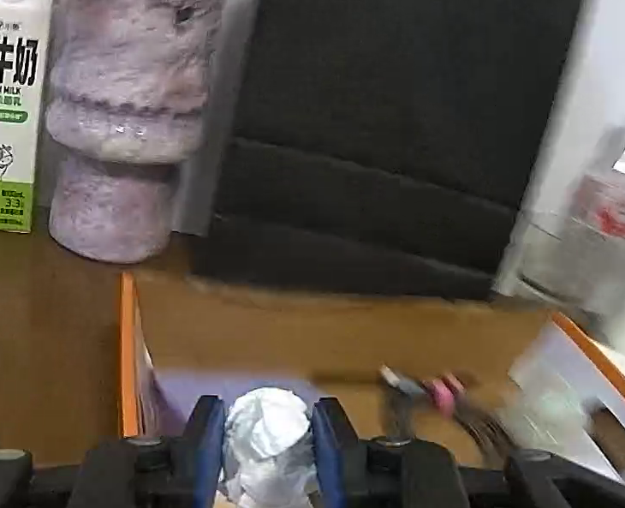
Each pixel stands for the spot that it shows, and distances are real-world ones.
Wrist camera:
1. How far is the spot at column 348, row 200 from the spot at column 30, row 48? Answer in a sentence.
Measured point to point, the spot at column 348, row 200 and the spot at column 30, row 48 are 0.28 m apart.
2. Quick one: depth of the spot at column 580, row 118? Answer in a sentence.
The spot at column 580, row 118 sits 0.59 m from the camera.
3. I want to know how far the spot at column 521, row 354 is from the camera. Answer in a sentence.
The spot at column 521, row 354 has a depth from the camera of 0.46 m.
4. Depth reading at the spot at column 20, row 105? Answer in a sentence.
The scene depth at the spot at column 20, row 105 is 0.47 m.
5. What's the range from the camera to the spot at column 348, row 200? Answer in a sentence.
The depth of the spot at column 348, row 200 is 0.50 m.
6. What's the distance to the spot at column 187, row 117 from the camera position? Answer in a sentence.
The spot at column 187, row 117 lies at roughly 0.48 m from the camera.
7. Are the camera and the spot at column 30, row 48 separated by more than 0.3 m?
Yes
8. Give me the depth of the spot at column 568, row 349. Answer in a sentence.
Measured from the camera, the spot at column 568, row 349 is 0.45 m away.
